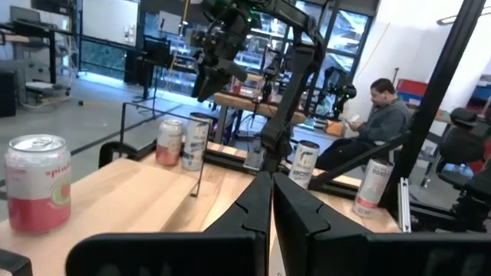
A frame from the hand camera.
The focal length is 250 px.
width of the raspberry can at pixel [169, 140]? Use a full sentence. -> The raspberry can at pixel [169, 140] is approximately 7 centimetres in width.
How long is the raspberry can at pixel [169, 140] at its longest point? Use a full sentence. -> The overall length of the raspberry can at pixel [169, 140] works out to 13 centimetres.
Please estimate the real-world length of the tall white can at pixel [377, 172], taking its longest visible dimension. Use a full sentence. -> The longest visible dimension of the tall white can at pixel [377, 172] is 16 centimetres.
